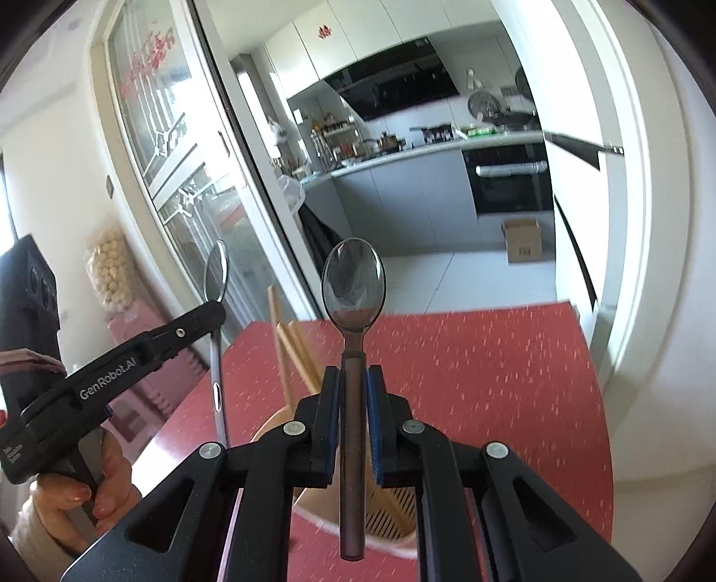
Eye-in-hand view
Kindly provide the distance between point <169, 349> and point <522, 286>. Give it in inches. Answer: 62.8 in.
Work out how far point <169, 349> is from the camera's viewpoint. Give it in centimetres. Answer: 11.3 cm.
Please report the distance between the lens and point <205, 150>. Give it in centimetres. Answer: 51.3 cm.
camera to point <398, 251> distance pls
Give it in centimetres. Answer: 216.9 cm.
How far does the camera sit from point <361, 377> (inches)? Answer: 4.5 in.
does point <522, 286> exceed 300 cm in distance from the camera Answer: No.
